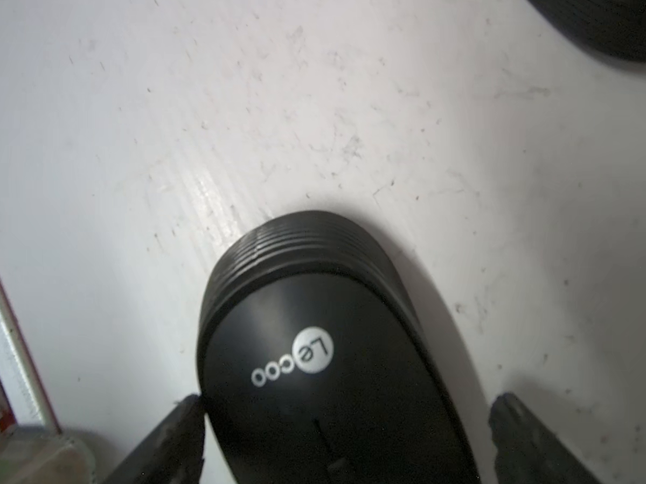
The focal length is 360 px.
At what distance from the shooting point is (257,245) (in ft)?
0.322

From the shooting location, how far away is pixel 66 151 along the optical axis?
0.429 feet

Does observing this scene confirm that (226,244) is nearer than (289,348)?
No

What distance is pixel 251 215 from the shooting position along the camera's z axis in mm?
120

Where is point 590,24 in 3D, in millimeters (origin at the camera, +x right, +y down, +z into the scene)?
(73, -55, 88)

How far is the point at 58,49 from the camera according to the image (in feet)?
0.430

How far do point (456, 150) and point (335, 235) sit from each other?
0.046 meters

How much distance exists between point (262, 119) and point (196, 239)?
1.68 inches

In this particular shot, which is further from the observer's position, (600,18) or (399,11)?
(399,11)

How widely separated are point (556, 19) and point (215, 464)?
0.163 metres

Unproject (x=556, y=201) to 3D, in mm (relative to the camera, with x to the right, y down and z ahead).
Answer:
(71, -12, 104)

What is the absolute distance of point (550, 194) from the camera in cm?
10.4

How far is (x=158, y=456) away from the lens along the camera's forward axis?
0.080 metres

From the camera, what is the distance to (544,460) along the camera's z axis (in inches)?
2.81

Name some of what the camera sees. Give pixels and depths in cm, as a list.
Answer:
- black mouse (339, 390): 8.6 cm

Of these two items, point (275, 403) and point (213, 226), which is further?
point (213, 226)

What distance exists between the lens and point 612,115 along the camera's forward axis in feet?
0.329

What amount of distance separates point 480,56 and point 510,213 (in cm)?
4.7
